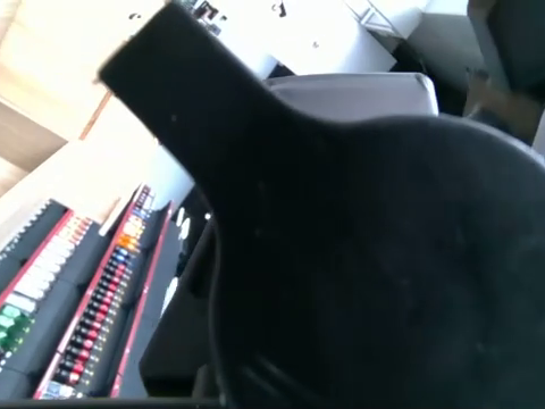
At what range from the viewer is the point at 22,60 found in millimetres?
927

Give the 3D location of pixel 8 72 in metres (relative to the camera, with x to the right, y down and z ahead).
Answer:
(-0.667, -0.335, 0.935)

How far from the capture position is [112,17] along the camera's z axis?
911mm

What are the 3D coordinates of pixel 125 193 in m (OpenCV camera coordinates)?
(-0.451, -0.033, 1.139)

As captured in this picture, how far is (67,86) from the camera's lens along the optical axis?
0.972 m

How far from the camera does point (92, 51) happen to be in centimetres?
94.1

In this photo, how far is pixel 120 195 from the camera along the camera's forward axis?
1.146 metres

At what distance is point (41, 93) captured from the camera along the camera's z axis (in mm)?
971

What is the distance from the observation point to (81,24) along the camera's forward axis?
0.908 m

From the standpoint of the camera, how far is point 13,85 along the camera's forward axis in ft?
3.117

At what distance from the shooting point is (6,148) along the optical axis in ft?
3.279
